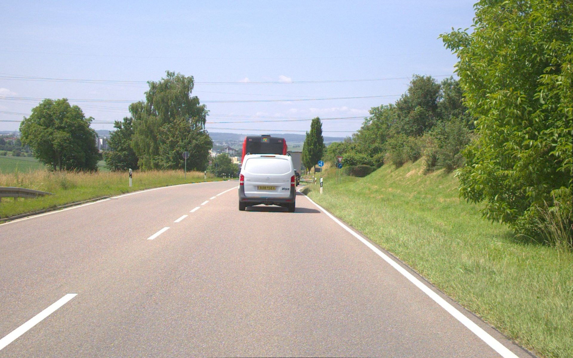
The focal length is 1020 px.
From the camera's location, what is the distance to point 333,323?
31.8ft

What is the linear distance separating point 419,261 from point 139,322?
651 cm

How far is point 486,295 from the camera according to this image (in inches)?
426

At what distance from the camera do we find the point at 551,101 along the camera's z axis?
62.5ft

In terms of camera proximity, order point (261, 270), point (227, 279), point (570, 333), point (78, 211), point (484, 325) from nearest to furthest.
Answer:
point (570, 333) → point (484, 325) → point (227, 279) → point (261, 270) → point (78, 211)

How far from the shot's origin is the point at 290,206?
109ft

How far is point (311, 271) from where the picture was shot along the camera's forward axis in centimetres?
1438

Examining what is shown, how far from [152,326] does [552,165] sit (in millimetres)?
11628

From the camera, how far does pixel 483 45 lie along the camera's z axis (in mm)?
22502

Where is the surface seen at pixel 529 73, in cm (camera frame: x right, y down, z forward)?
(464, -191, 1937)

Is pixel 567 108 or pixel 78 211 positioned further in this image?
pixel 78 211

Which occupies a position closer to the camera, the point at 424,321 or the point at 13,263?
the point at 424,321

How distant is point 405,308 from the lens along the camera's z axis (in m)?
10.8

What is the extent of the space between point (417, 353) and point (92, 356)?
2605 millimetres

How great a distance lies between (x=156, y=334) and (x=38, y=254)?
798 cm

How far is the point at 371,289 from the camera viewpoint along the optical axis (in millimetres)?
12492

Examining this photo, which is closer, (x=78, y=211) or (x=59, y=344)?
(x=59, y=344)

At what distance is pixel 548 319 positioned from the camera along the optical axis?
9.20m

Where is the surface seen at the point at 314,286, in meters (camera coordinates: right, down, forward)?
(0.37, 1.38, 12.73)

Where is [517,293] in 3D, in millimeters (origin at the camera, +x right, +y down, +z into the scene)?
(2488, 1254, 10909)

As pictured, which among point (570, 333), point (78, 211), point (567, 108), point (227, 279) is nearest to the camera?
point (570, 333)

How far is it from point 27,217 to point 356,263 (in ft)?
43.8

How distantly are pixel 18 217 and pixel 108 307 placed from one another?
15.9m
